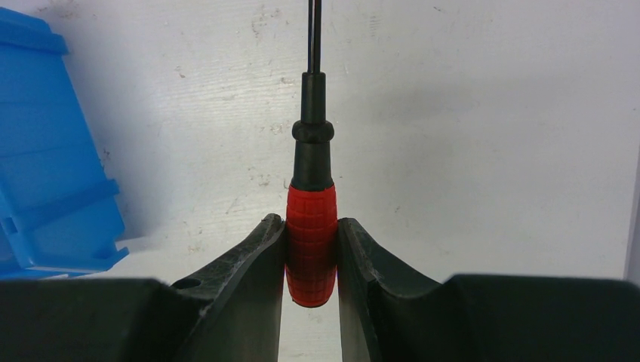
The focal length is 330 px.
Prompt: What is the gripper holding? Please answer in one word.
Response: Screwdriver

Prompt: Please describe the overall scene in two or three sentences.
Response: Two dark gripper fingers hold a tool with a red and black handle, its shaft extending towards the top of the view. Beneath it is a pale, lightly marked surface. A blue plastic container is partly visible on the left side.

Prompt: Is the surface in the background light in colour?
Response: Yes, it is light in colour.

Prompt: For the spot at (272, 131) and the spot at (536, 322), how much farther from the camera is the first? No need to be exact.
Response: By about 28 cm.

Prompt: For the log: distance between the screwdriver at (310, 241) and the spot at (272, 131)? No need to be exact.
Response: My estimate is 19 cm.

Prompt: So how far away from us is the screwdriver at (310, 241) in this picture? No need to be exact.
Response: 13 cm or so.

Prompt: Does the spot at (501, 223) or the spot at (36, 257) sit farther from the camera?
Response: I'd go with the spot at (501, 223).

